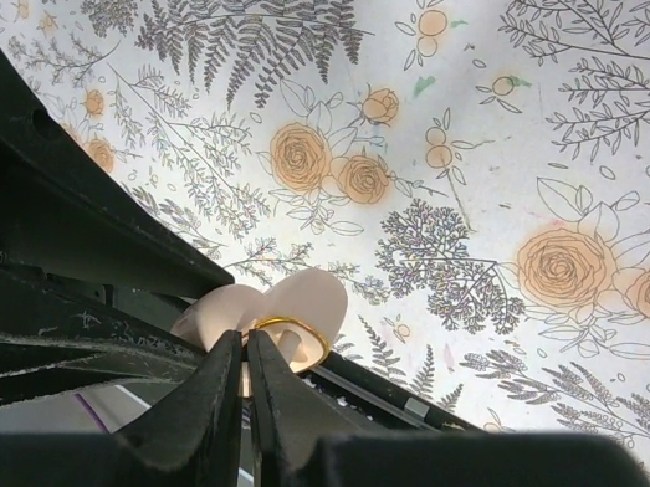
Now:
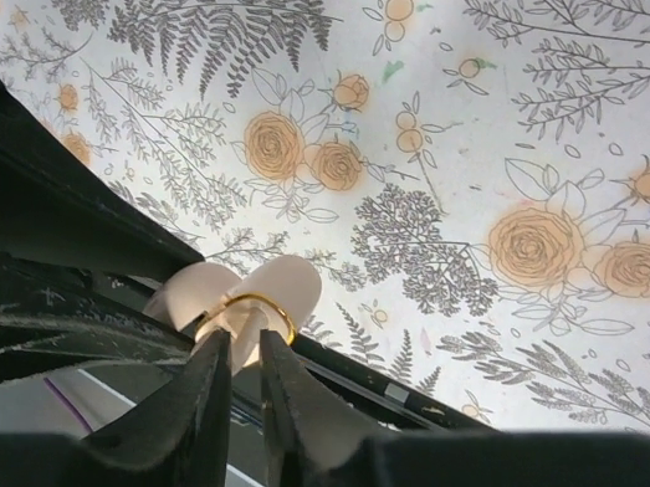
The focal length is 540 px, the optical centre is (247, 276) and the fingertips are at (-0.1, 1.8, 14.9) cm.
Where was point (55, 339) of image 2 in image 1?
[88, 359]
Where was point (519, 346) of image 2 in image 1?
[545, 367]
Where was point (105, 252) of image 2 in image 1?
[134, 269]
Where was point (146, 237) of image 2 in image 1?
[179, 259]
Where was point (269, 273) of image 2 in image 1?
[294, 288]
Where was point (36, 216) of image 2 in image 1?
[71, 235]
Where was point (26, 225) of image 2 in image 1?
[60, 242]
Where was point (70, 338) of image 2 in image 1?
[102, 358]
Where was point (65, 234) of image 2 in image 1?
[98, 252]
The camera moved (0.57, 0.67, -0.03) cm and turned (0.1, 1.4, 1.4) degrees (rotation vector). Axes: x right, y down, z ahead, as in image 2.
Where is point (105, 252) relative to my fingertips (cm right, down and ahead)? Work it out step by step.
In image 1: (134, 269)
Lens distortion: small
With the camera's turn undone = (134, 269) rotated by (-0.1, -1.4, -1.4) degrees = (120, 273)
Parallax in y = 273 − 252 = 21 px
Pixels from centre = 273 − 276 = -3 px
Depth = (focal length × move down − pixels from centre × move ahead) / parallax = (540 × 0.67 − (-3) × (-0.03)) / 21 = (361.8 − 0.09) / 21 = 361.71 / 21 = 17.2 cm
Right of the camera = (x − centre x) × depth / focal length = (105 − 247) × 17.2 / 540 = -4.5 cm
Down from the camera = (y − centre y) × depth / focal length = (252 − 276) × 17.2 / 540 = -0.8 cm
Offset = (right, down, depth) − fingertips = (-4.5, -0.8, 17.2) − (-0.1, 1.8, 14.9) = (-4.4, -2.6, 2.3) cm
Would closing now pinch that exact spot? no
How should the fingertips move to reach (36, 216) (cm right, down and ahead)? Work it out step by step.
In image 1: (71, 235)
Lens distortion: small
With the camera's turn undone = (71, 235) rotated by (-0.1, -1.4, -1.4) degrees = (55, 240)
Parallax in y = 240 − 216 = 24 px
Pixels from centre = 240 − 276 = -36 px
Depth = (focal length × move down − pixels from centre × move ahead) / parallax = (540 × 0.67 − (-36) × (-0.03)) / 24 = (361.8 − 1.08) / 24 = 360.72 / 24 = 15.0 cm
Right of the camera = (x − centre x) × depth / focal length = (36 − 247) × 15.0 / 540 = -5.9 cm
Down from the camera = (y − centre y) × depth / focal length = (216 − 276) × 15.0 / 540 = -1.7 cm
Offset = (right, down, depth) − fingertips = (-5.9, -1.7, 15.0) − (-0.1, 1.8, 14.9) = (-5.8, -3.5, 0.1) cm
Would closing now pinch that exact spot? no
